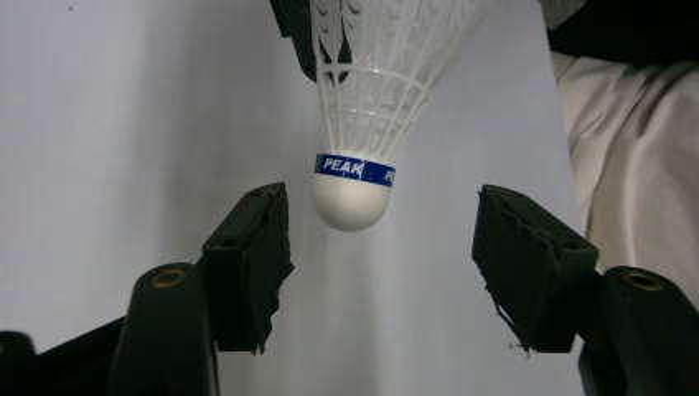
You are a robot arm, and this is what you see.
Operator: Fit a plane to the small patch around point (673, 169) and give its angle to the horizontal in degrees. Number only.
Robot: 48
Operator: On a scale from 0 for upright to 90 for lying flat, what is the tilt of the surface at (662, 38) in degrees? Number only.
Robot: 2
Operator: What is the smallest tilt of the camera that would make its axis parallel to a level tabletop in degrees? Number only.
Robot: 76
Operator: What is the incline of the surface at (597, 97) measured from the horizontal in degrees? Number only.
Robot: 24
